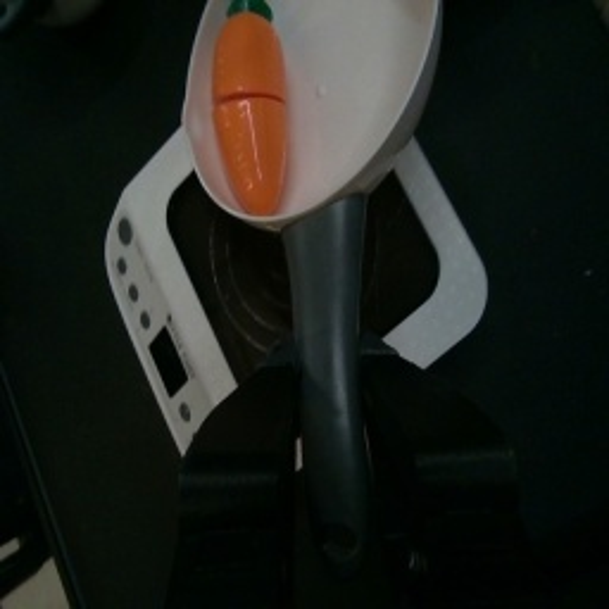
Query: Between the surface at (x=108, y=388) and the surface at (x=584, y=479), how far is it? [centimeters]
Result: The straight-line distance between the surface at (x=584, y=479) and the surface at (x=108, y=388) is 27.3 centimeters.
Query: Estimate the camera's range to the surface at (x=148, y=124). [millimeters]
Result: Seen from the camera, the surface at (x=148, y=124) lies at a depth of 249 millimeters.
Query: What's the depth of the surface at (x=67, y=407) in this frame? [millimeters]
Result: The distance between the lens and the surface at (x=67, y=407) is 256 millimeters.
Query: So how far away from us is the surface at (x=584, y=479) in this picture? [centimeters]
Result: From where the picture was taken, the surface at (x=584, y=479) is about 17.4 centimeters away.
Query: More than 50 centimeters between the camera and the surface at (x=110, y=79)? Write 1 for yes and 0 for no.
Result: 0
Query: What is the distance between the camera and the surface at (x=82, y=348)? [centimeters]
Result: Along the camera's viewing axis, the surface at (x=82, y=348) is 25.5 centimeters out.
